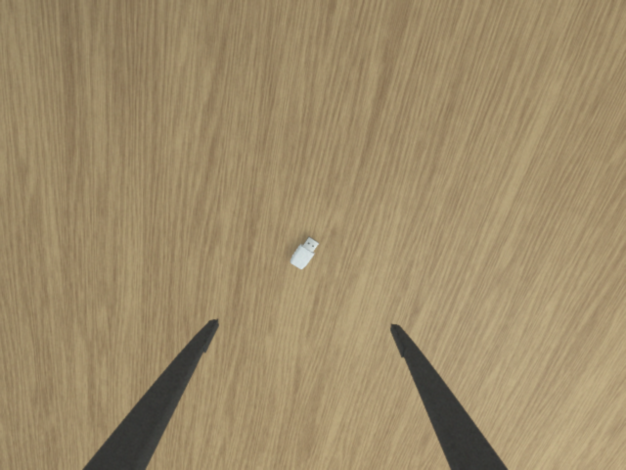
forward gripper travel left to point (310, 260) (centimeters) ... 15.2
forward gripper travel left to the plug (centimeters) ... 14.3
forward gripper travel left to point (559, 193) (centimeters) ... 14.9
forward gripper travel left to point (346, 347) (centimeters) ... 15.5
